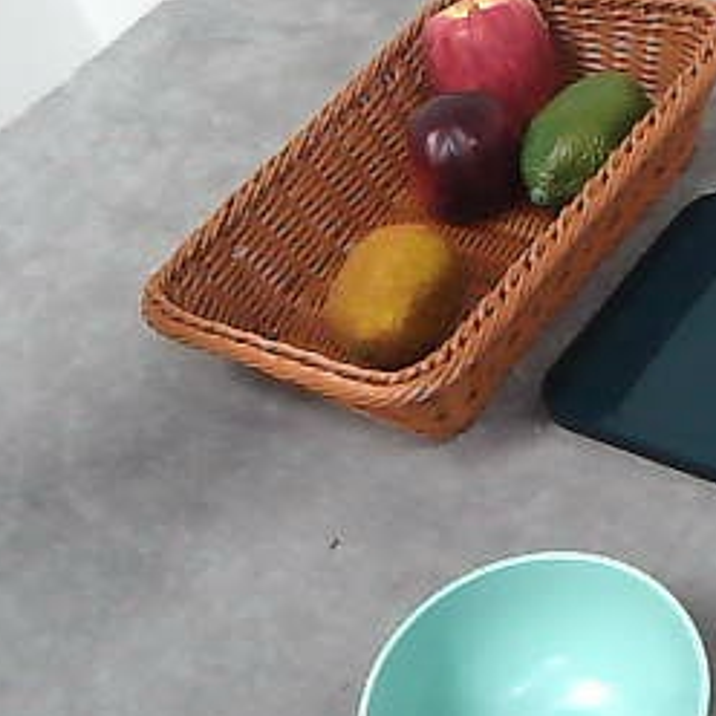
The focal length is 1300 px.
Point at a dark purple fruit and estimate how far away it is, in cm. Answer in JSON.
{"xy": [457, 154], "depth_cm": 63.6}
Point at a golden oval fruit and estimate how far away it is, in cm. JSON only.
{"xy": [396, 290], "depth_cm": 56.7}
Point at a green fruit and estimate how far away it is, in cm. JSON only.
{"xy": [587, 134], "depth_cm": 61.8}
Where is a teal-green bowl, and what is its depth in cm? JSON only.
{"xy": [535, 679], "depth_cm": 48.4}
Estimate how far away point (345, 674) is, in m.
0.523
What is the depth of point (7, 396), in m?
0.700
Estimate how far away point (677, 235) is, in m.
0.639
